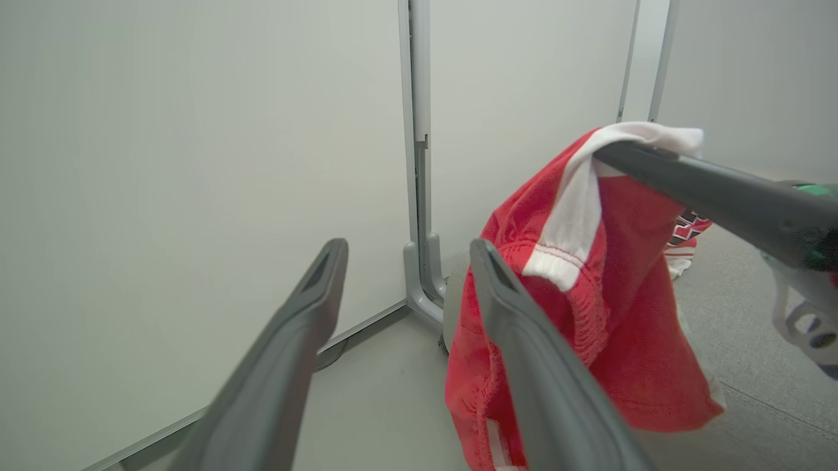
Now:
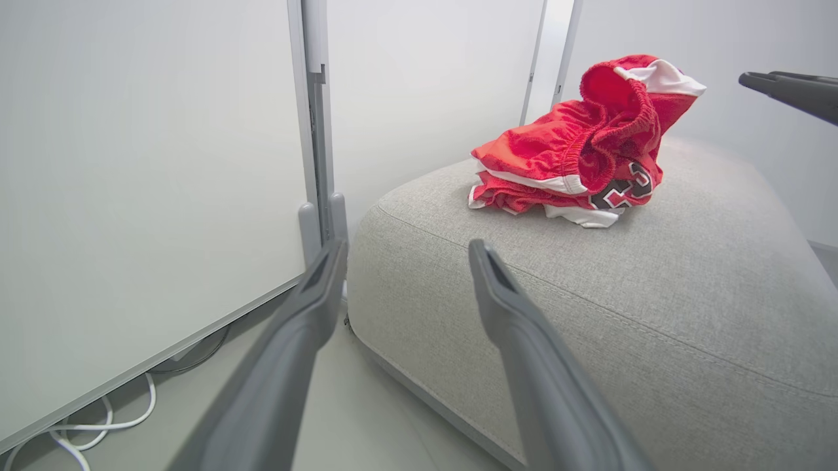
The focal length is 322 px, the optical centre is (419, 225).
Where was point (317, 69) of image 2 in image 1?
[421, 138]
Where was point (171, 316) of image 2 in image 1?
hidden
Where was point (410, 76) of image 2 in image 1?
[496, 131]
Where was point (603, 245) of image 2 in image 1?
hidden
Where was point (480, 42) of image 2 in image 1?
[563, 91]
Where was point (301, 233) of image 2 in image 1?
[404, 266]
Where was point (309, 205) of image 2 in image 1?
[411, 244]
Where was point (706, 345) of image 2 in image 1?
[744, 385]
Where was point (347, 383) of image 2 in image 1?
[440, 396]
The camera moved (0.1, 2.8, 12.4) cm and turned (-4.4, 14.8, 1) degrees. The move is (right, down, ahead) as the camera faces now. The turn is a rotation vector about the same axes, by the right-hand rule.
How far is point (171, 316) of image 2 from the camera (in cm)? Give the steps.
Match in image 1: hidden, so can't triangulate
Depth by eye ≈ 51.0 cm
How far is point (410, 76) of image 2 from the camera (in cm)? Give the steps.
Match in image 1: (496, 131)
Lens distortion: small
With the camera's turn undone = (496, 131) rotated by (4.4, -14.8, -1) degrees = (410, 106)
Shift in y = 106 - 76 = 30 px
Pixels from centre = 106 - 225 = -119 px
Depth = (focal length × move down - pixels from centre × move ahead) / shift = (322 × 2.8 - (-119) × 12.4) / 30 = (901.6 - (-1475.6)) / 30 = 2377.2 / 30 = 79.2 cm
